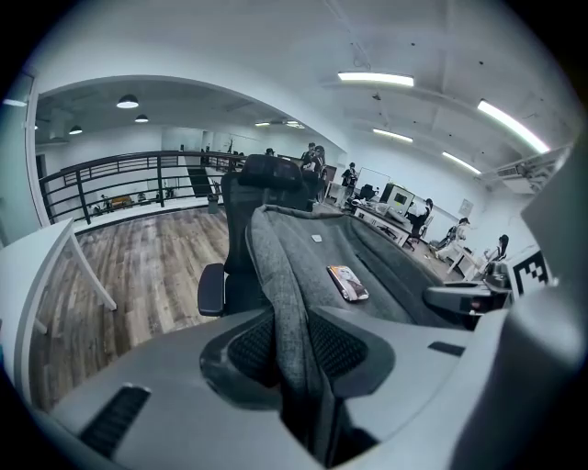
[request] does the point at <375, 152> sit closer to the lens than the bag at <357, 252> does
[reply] No.
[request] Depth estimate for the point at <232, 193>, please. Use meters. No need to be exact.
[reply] 0.66
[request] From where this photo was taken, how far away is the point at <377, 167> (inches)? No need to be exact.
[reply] 158
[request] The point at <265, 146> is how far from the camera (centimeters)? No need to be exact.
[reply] 522
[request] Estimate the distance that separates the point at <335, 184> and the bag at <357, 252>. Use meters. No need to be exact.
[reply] 4.89
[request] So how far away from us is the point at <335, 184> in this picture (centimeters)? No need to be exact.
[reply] 455
